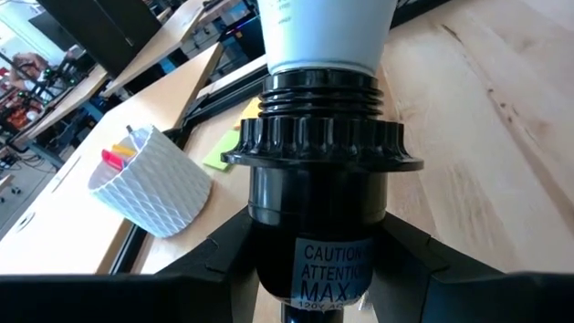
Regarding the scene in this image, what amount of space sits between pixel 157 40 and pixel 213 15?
728 millimetres

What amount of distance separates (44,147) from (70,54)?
125.6cm

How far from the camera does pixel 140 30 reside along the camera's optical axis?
2.668 meters

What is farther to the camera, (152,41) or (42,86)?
(42,86)

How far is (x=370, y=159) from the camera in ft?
0.238

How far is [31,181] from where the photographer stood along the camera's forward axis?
3.239m

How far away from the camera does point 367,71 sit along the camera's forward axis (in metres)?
0.082

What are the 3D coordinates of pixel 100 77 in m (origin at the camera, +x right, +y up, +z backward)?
(-1.579, 0.716, -2.485)

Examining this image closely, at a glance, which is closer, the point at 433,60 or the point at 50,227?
the point at 433,60

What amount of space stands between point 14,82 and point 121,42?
1.940m

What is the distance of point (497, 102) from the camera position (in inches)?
11.23

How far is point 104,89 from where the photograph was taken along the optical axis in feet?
7.775

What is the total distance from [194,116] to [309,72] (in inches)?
24.13

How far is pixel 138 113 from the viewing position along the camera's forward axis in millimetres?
1087

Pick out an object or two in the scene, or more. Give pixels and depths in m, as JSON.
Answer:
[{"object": "socket", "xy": [322, 193], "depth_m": 0.073}]

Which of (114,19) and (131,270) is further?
(114,19)

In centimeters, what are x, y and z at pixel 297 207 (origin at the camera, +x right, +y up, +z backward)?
(0.3, -1.2, -7.5)

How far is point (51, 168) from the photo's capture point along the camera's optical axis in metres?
3.282
